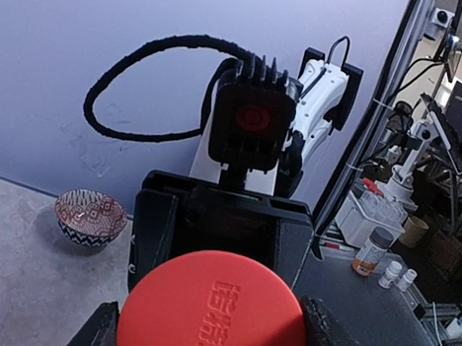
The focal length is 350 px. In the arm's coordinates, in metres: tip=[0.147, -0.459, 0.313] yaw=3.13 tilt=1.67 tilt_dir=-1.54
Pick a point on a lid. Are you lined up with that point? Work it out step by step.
Lid: pixel (211, 315)
Going straight down, the gripper lands at: (209, 318)
Gap right in the picture ≈ -0.004 m
Gap up in the picture ≈ -0.009 m
Picture right, in the arm's axes = (cos(yaw), sin(yaw)) = (cos(3.13), sin(3.13)) = (-1.000, 0.012)
Picture up, in the arm's axes = (-sin(yaw), cos(yaw)) = (-0.012, -1.000)
Move = gap right × picture right + gap up × picture up = -0.004 × (-1.000, 0.012) + (-0.009) × (-0.012, -1.000) = (0.004, 0.009) m
New position = tip + move = (0.147, -0.459) + (0.004, 0.009) = (0.151, -0.450) m
Length of the move = √(0.004² + 0.009²) = 0.010 m
Lined up (within 0.02 m)? 0.010 < 0.02, so yes
